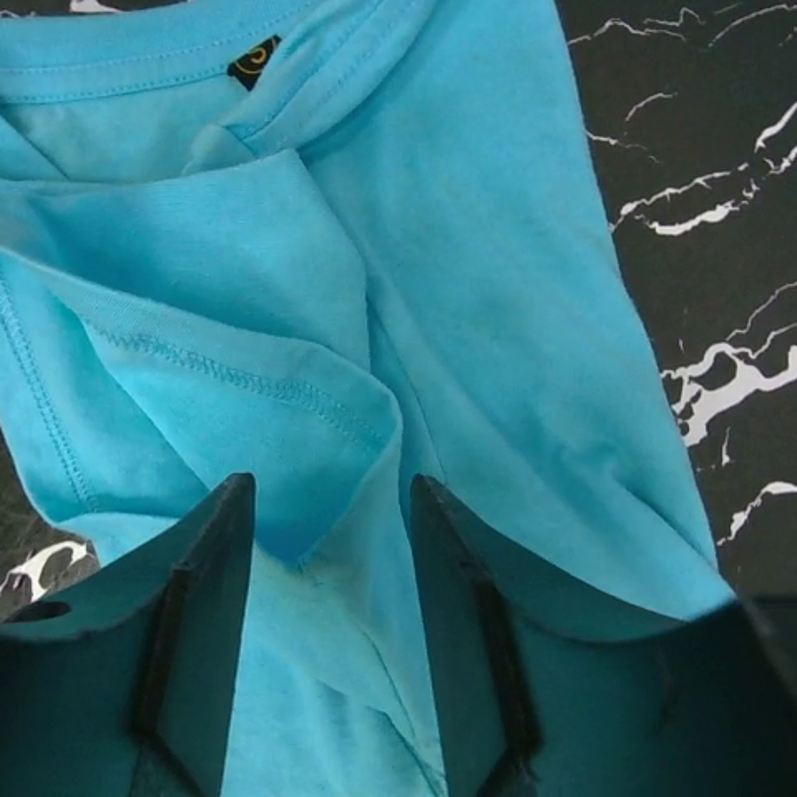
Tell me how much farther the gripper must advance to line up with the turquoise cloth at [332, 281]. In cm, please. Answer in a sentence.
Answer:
Along the gripper's pointing direction, the turquoise cloth at [332, 281] lies ahead of the fingertips by 4.6 cm.
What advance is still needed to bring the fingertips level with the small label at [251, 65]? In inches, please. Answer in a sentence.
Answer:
To be level with the small label at [251, 65], the gripper must still advance 4.4 in.
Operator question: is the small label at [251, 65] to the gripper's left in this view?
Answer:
yes
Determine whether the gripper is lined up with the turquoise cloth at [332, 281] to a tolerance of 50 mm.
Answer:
yes
